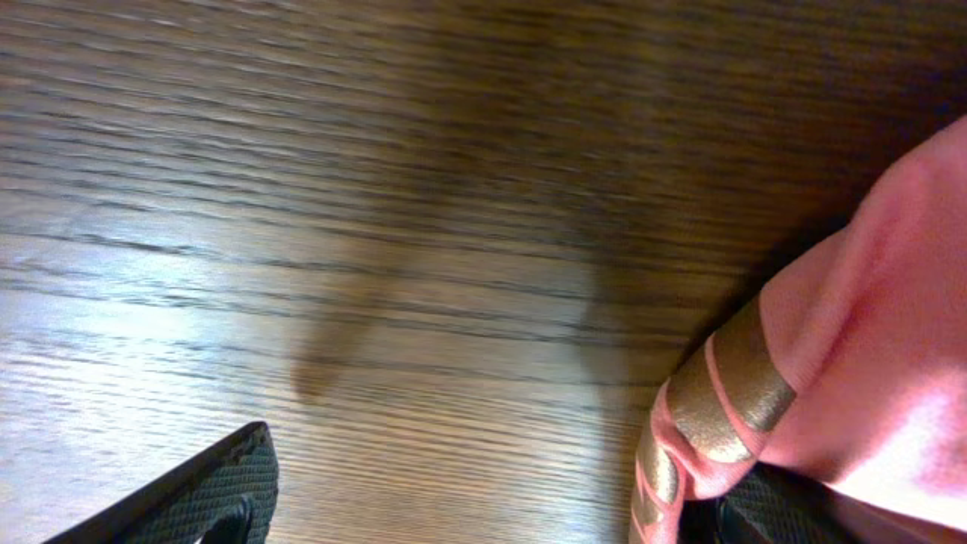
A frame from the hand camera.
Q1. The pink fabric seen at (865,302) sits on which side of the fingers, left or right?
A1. Right, judging by the image.

